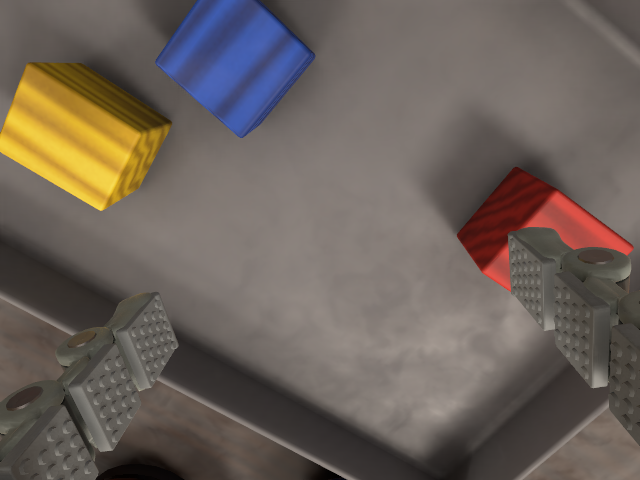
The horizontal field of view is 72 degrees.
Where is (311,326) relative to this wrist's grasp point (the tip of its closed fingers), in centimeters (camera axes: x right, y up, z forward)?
(-1.0, -4.4, 16.2)

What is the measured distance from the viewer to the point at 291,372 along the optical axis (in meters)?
0.33

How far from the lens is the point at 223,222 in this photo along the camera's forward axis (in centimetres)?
28.4

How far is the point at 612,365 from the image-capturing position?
0.292 feet

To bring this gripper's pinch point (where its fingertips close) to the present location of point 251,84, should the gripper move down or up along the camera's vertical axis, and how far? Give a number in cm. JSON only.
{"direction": "up", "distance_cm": 8.9}

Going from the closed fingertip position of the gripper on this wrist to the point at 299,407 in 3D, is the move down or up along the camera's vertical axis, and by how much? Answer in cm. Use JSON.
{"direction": "down", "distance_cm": 10.7}

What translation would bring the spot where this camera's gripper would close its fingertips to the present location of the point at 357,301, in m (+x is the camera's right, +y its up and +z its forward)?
(0.022, -0.025, 0.153)

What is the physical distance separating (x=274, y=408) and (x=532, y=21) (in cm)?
28.8

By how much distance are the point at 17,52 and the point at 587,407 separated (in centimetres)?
40.5

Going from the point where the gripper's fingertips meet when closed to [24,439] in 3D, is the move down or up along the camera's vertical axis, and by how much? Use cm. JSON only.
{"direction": "down", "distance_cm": 2.4}

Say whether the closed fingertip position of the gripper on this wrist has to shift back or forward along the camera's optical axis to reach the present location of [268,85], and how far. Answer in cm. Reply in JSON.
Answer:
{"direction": "forward", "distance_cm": 5.4}

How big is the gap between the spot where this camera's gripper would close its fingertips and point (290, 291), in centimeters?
15.5

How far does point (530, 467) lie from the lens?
294 millimetres

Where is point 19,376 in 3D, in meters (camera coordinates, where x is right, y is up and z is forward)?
(-0.235, -0.107, 0.344)

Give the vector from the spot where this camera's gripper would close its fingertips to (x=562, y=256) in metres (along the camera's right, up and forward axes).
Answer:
(0.061, 0.013, -0.031)

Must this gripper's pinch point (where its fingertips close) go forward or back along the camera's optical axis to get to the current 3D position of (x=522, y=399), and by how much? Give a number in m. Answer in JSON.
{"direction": "forward", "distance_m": 0.177}

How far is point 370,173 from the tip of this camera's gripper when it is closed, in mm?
136

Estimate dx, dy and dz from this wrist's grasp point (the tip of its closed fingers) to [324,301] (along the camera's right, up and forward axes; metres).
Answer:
(-0.001, -0.025, 0.154)

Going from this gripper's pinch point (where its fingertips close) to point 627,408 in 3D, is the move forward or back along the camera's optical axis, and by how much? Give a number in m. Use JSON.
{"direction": "back", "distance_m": 0.062}

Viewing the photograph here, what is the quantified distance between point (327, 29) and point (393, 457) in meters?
0.31
